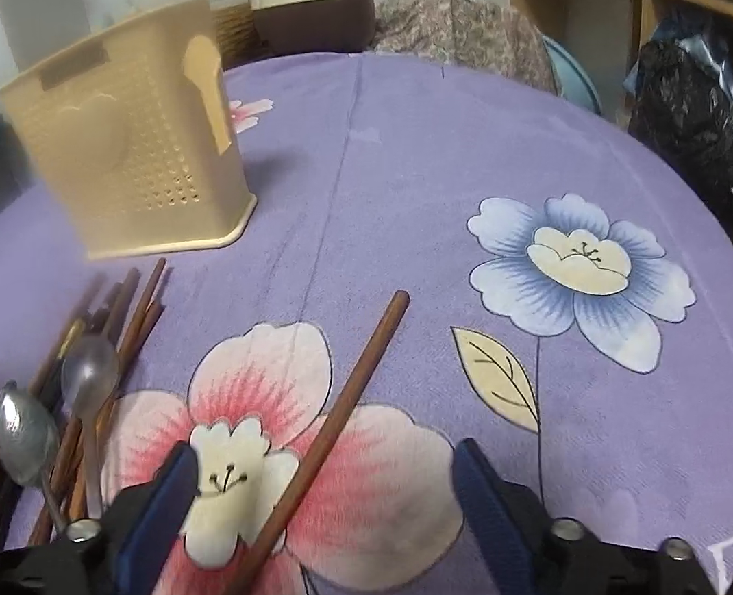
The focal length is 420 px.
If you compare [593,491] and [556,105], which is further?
[556,105]

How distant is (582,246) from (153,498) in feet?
0.80

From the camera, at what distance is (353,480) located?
14.3 cm

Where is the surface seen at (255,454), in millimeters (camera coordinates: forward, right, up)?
(153, -43, -62)

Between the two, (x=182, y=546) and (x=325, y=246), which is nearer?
(x=182, y=546)

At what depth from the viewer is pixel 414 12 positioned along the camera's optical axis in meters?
0.71

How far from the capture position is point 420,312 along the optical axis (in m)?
0.20

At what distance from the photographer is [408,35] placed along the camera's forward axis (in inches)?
28.35

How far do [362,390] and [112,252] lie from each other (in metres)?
0.22

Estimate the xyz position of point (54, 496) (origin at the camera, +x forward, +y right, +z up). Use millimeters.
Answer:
(125, -129, -81)

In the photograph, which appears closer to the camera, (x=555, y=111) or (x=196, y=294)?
(x=196, y=294)

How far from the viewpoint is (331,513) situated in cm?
13.4

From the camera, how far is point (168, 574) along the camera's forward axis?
116mm

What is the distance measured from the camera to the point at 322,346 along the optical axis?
191 mm

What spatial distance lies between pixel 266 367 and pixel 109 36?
19.0 centimetres

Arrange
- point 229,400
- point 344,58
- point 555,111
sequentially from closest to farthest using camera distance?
point 229,400 → point 555,111 → point 344,58

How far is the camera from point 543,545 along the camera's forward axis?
6.9 centimetres

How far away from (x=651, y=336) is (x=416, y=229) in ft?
0.48

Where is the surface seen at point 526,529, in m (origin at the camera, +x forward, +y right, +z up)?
(0.072, 0.034, -0.046)

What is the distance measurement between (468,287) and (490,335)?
0.03 m

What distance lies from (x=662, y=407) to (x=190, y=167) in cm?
27.1

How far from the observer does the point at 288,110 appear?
44.4cm

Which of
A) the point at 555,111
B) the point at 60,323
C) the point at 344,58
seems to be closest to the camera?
the point at 60,323
